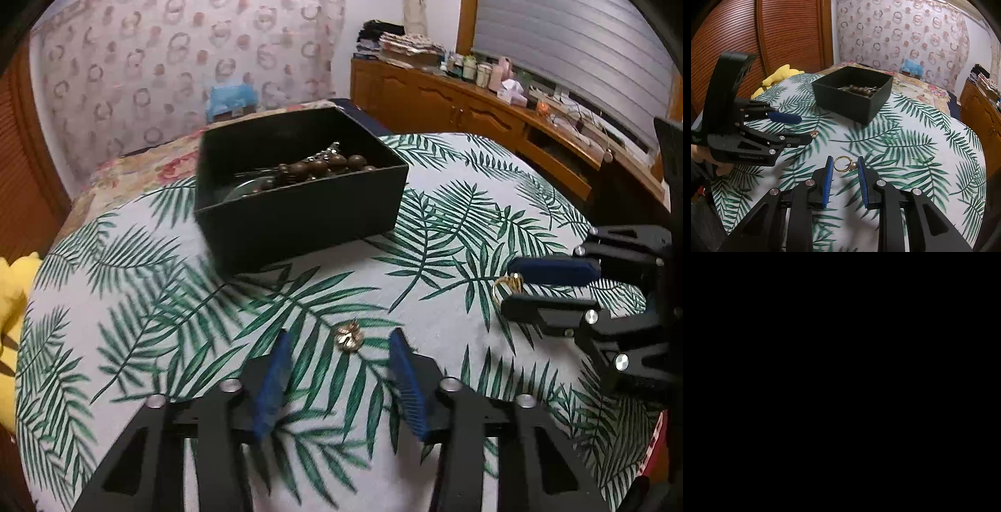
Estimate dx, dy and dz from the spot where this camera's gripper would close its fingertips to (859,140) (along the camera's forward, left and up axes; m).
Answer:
(0.056, -0.022, 0.021)

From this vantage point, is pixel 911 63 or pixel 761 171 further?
pixel 911 63

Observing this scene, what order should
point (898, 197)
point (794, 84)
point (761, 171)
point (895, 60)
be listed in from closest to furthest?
point (898, 197) < point (761, 171) < point (794, 84) < point (895, 60)

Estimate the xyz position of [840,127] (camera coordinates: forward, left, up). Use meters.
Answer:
(0.207, 0.009, 0.006)

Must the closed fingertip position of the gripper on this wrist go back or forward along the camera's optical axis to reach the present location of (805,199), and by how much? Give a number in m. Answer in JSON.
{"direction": "back", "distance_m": 0.067}

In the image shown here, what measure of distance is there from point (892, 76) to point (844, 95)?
0.123m

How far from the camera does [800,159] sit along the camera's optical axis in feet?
0.541

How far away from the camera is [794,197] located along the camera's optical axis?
62 mm

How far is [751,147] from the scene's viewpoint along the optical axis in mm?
92

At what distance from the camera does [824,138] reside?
19.2 cm

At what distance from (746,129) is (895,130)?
0.221 m

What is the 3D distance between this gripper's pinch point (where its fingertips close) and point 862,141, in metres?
0.064

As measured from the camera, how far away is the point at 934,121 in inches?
8.24

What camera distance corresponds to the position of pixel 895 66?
1664mm

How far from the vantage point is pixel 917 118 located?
0.215m

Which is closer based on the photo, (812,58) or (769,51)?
(769,51)

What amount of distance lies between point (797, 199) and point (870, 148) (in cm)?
13.3

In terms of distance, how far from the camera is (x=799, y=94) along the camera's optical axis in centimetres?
30.5

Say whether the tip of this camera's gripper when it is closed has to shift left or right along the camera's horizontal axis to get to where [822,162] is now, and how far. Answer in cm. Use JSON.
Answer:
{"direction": "left", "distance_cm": 3.4}

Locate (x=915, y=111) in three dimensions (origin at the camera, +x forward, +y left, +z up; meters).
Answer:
(0.231, -0.156, 0.042)

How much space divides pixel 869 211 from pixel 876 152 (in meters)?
0.085

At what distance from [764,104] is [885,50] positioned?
205.5 centimetres

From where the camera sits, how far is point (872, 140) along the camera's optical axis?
0.184 metres

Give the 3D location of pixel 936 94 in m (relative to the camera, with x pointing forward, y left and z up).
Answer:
(0.893, -0.909, 0.358)

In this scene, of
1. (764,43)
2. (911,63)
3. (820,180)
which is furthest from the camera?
(911,63)

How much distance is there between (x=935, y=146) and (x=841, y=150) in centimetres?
16.6

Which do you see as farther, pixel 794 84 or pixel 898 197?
pixel 794 84
